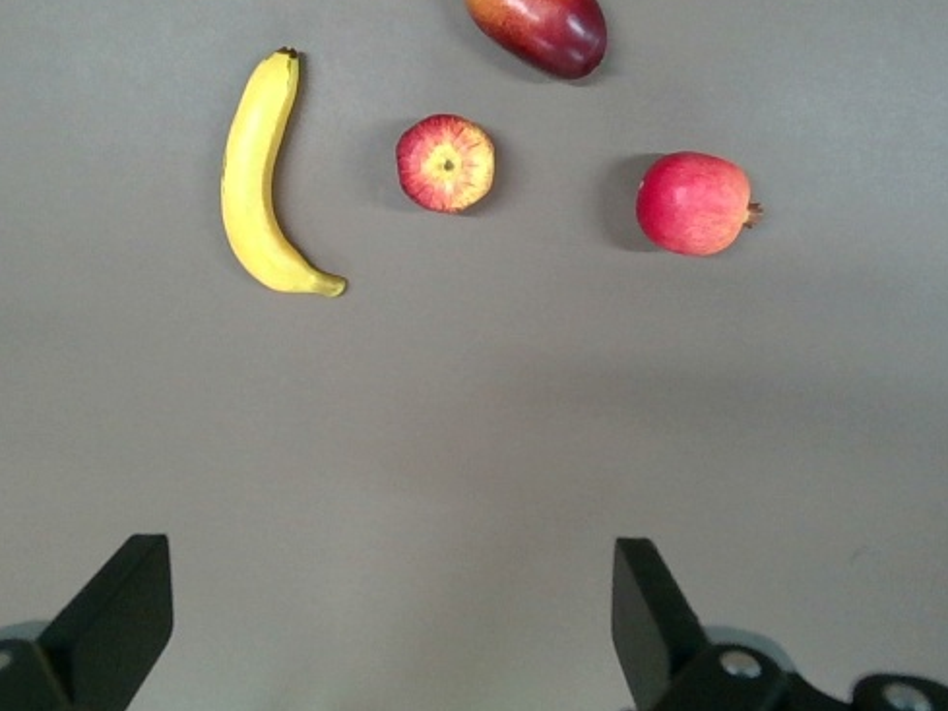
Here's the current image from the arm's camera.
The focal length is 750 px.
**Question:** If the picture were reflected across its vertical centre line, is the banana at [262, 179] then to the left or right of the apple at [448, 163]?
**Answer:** right

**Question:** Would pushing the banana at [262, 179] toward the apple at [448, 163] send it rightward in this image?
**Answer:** yes

